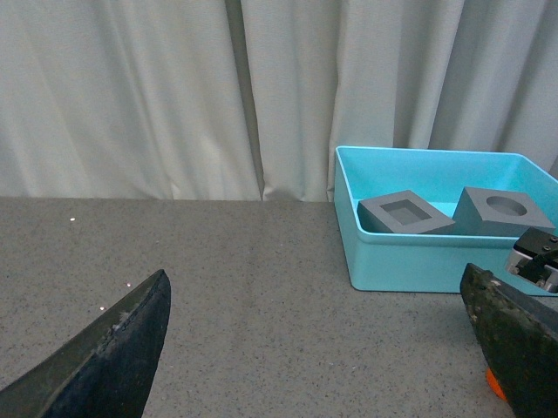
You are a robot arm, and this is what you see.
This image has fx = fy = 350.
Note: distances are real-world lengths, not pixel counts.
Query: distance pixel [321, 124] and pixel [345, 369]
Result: 374 mm
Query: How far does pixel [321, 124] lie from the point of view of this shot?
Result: 570 mm
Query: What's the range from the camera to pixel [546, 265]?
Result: 281 mm
